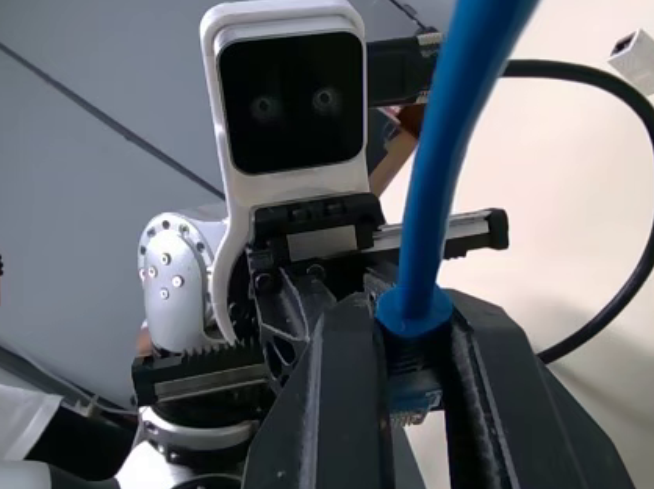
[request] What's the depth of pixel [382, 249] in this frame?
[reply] 171 mm
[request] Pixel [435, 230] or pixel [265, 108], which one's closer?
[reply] pixel [435, 230]
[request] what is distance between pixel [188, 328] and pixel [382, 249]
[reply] 131 mm
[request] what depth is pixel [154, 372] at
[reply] 259 mm
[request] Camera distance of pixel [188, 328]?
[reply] 272 mm
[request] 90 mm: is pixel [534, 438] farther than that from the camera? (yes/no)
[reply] no
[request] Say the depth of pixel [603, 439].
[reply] 64 mm
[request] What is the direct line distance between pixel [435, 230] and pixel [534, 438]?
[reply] 26 mm
